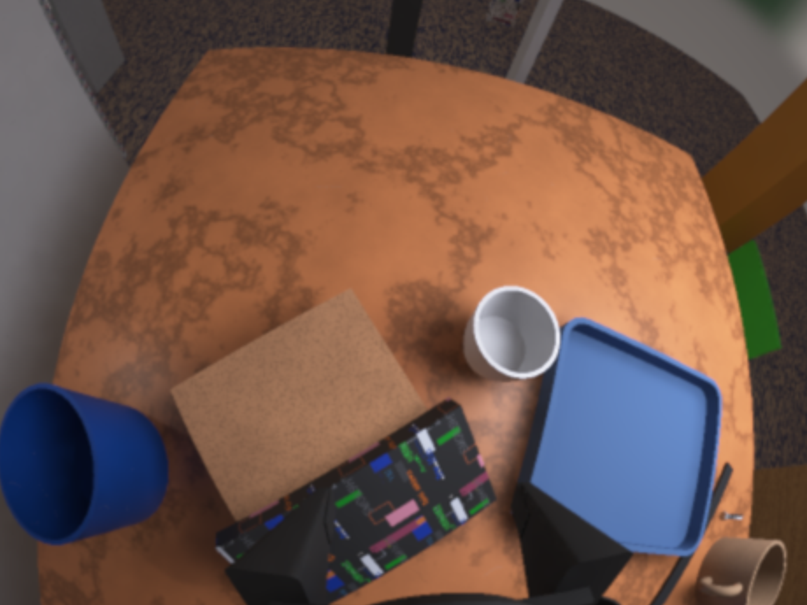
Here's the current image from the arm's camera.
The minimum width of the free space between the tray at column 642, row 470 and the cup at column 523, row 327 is 16 mm.
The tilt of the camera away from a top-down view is 23 deg.
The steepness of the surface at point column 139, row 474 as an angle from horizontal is 90 deg.
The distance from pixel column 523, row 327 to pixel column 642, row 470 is 166 mm.
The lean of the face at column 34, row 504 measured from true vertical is 0 deg.
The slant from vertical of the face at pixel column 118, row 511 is 1 deg.
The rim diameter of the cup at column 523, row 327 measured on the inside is 56 mm.
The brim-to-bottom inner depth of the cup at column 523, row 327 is 39 mm.
